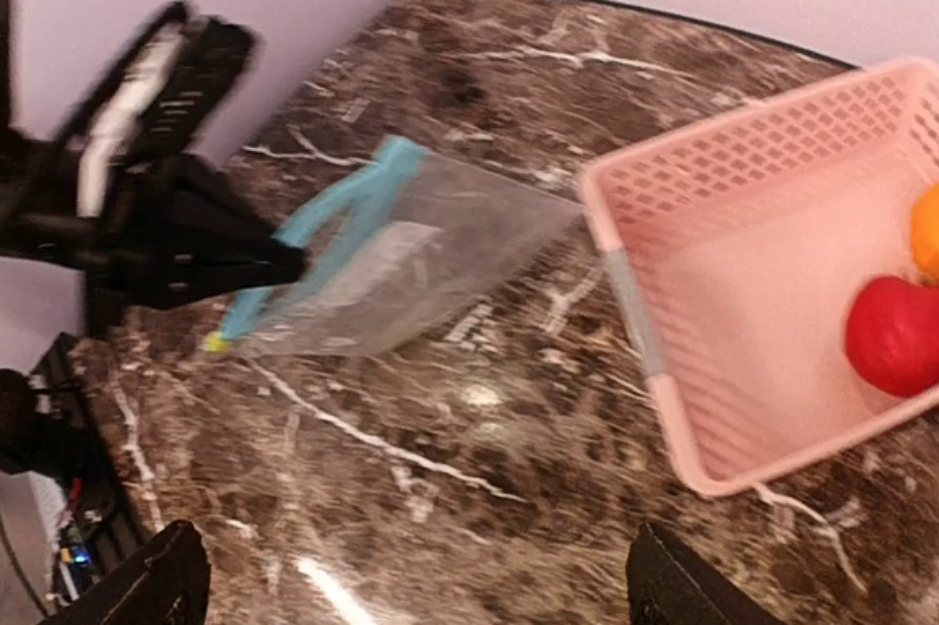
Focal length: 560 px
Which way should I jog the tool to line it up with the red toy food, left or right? right
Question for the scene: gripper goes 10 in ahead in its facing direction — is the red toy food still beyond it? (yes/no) no
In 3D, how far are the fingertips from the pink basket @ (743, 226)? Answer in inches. 14.0 in
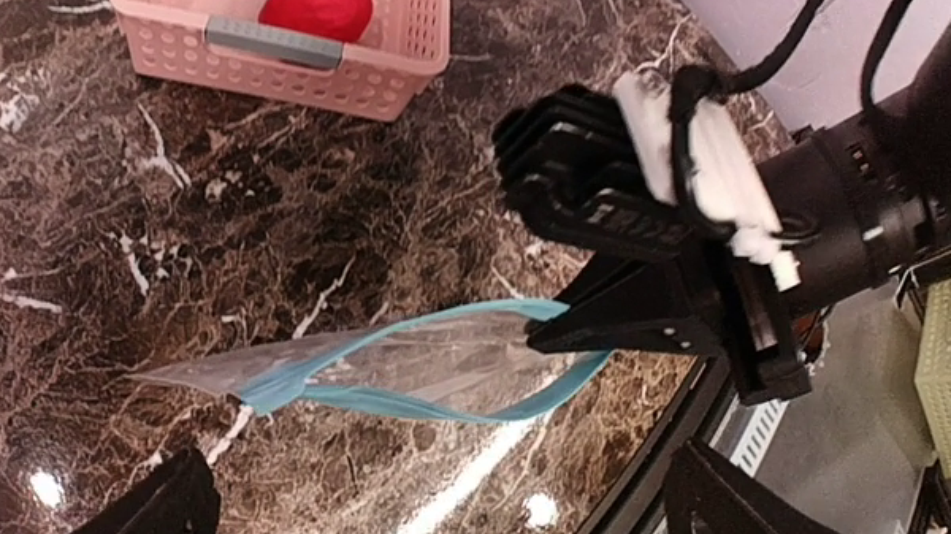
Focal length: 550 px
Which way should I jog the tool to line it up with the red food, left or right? left
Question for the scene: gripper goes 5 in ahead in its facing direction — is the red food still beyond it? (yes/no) yes
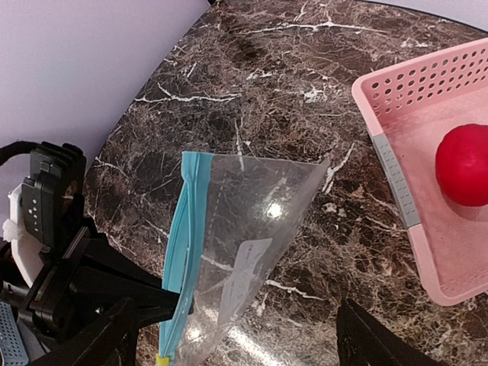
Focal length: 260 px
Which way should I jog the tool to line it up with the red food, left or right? right
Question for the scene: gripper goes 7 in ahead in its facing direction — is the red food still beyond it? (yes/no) no
